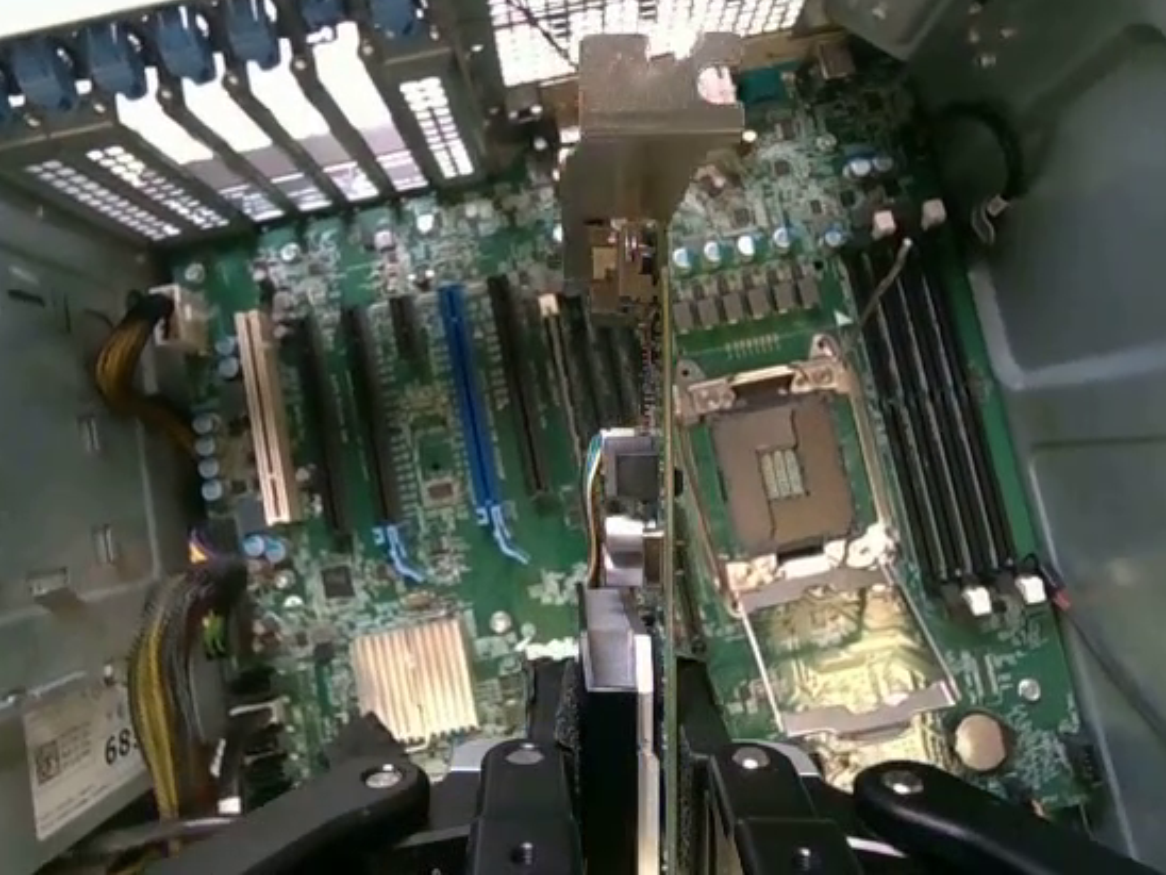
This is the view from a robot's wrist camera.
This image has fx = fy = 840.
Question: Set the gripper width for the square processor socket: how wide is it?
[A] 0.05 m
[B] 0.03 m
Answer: A

